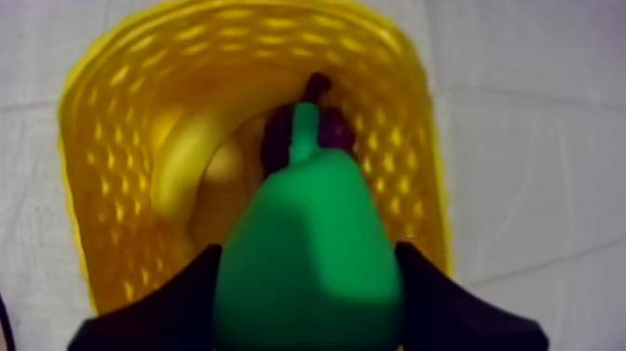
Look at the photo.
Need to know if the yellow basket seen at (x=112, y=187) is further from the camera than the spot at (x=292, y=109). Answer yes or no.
No
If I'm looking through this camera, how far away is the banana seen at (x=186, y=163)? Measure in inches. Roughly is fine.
8 inches
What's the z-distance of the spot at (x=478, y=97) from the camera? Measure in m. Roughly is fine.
0.29 meters
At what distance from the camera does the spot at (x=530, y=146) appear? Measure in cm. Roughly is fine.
31 centimeters
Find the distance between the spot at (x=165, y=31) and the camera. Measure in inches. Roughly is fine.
6 inches
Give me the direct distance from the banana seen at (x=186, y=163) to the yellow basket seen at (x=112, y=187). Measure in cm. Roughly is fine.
5 centimeters
